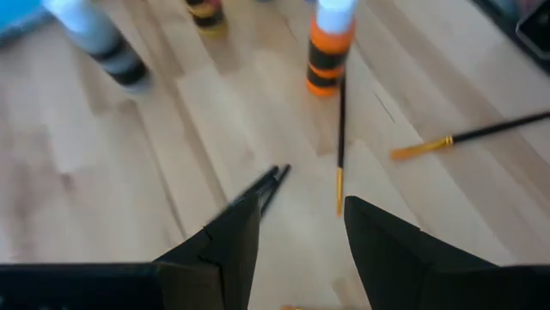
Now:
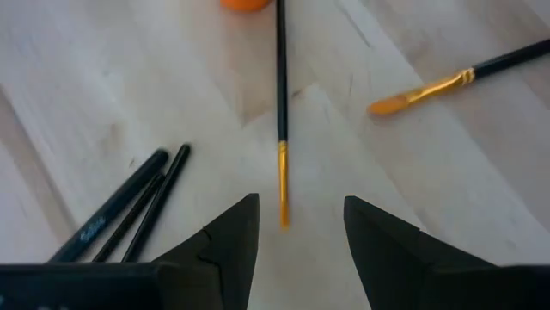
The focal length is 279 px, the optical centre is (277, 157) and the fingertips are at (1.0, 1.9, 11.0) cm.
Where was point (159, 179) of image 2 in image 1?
[272, 181]
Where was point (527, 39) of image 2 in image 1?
[487, 121]
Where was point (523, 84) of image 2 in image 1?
[485, 149]
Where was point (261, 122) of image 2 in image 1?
[328, 157]
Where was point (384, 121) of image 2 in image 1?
[400, 163]
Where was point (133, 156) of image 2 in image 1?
[259, 168]
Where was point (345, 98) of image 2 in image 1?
[377, 148]
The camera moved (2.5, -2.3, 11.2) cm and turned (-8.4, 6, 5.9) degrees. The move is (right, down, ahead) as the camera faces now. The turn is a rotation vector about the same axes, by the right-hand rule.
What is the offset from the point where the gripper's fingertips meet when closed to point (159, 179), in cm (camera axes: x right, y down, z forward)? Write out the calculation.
In image 1: (272, 181)
Lens distortion: small
With the camera's turn undone = (272, 181) rotated by (8.4, -6, -5.9) degrees = (243, 142)
Parallax in x = 243 - 159 = 84 px
Pixels from centre = 243 - 277 = -34 px
Depth = (focal length * move right - pixels from centre * move ahead) / parallax = (279 * 2.5 - (-34) * 11.2) / 84 = (697.5 - (-380.8)) / 84 = 1078.3 / 84 = 12.8 cm
Right of the camera = (x - centre x) * depth / focal length = (159 - 277) * 12.8 / 279 = -5.4 cm
Down from the camera = (y - centre y) * depth / focal length = (179 - 157) * 12.8 / 279 = 1.0 cm
From the fingertips = (right, down, depth) - fingertips = (-5.4, 1.0, 12.8) - (1.0, 1.9, 11.0) = (-6.4, -0.9, 1.8) cm
Between the fingers? no
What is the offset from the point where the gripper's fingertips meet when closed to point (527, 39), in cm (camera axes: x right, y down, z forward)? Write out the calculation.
In image 1: (487, 121)
Lens distortion: small
With the camera's turn undone = (487, 121) rotated by (8.4, -6, -5.9) degrees = (444, 63)
Parallax in x = 444 - 527 = -83 px
Pixels from centre = 444 - 277 = 167 px
Depth = (focal length * move right - pixels from centre * move ahead) / parallax = (279 * 2.5 - 167 * 11.2) / (-83) = (697.5 - 1870.4) / (-83) = -1172.9 / (-83) = 14.1 cm
Right of the camera: about 12.8 cm
Down from the camera: about -6.0 cm
From the fingertips = (right, down, depth) - fingertips = (12.8, -6.0, 14.1) - (1.0, 1.9, 11.0) = (11.8, -7.9, 3.1) cm
Between the fingers? no
